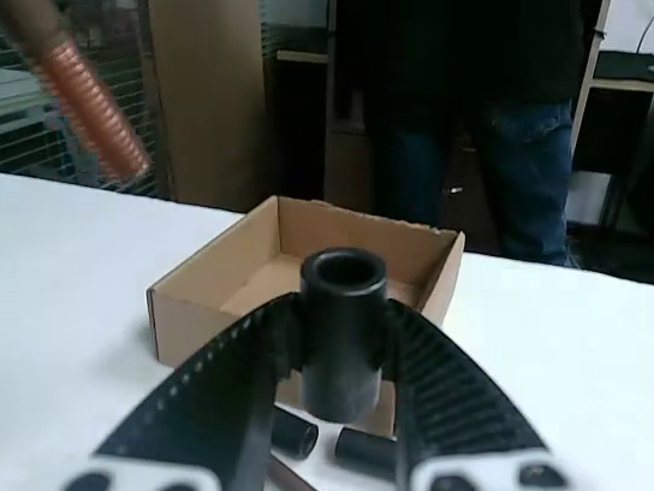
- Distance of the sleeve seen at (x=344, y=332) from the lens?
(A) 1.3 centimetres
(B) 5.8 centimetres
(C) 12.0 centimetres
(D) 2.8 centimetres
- (C) 12.0 centimetres
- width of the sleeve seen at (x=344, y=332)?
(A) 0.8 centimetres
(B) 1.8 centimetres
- (B) 1.8 centimetres
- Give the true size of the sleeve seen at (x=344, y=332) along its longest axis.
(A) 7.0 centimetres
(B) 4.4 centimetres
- (B) 4.4 centimetres
